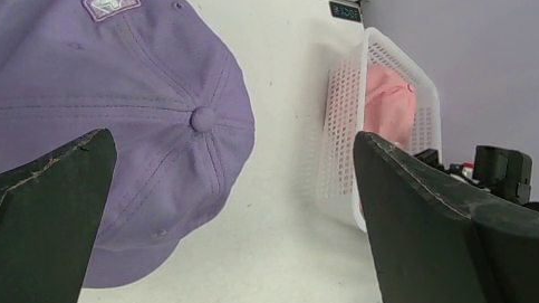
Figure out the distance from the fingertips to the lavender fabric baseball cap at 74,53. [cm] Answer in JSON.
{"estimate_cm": 12}

